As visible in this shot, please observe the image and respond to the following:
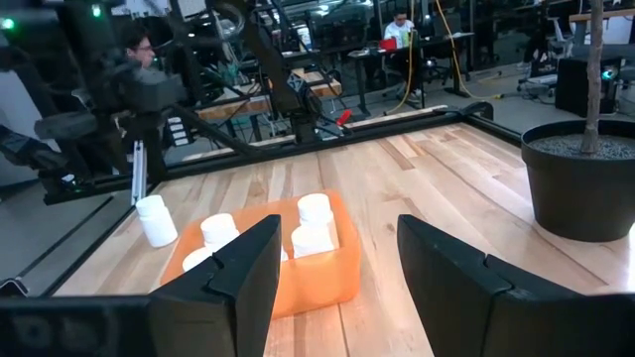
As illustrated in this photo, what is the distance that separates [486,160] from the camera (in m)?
0.539

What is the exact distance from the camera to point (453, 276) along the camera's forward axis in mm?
73

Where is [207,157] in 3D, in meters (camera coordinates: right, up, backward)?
(-0.270, 0.053, -0.809)

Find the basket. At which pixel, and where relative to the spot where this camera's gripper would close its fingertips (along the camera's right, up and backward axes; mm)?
(327,278), offset (0, -69, -175)

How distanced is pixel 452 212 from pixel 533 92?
12.388ft

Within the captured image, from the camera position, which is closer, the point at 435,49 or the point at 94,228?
the point at 94,228

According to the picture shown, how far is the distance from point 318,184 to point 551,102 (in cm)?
345.9

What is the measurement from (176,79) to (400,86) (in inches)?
147.48

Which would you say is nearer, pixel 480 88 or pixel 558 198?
pixel 558 198

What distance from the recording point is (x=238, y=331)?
0.062 meters

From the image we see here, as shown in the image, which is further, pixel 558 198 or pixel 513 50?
pixel 513 50

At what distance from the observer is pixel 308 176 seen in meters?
0.624

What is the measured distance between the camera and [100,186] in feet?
2.549

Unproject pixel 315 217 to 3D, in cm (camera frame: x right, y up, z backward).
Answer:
(-0.1, -3.5, -29.1)

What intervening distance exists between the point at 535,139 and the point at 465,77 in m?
4.061

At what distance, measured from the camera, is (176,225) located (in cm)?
53.1

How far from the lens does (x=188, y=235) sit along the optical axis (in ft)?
1.214

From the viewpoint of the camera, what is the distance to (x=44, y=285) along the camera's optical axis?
43.6 cm
